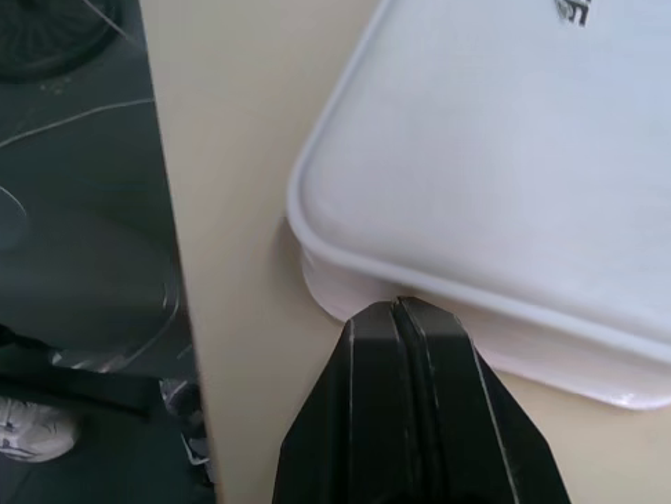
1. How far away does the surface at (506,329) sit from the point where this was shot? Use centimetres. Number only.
9.1
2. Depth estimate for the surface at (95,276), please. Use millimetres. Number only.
320
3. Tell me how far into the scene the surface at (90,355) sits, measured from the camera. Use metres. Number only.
0.354
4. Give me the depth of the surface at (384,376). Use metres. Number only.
0.066
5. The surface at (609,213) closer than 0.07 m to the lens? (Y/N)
N
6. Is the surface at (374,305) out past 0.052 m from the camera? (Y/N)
Y
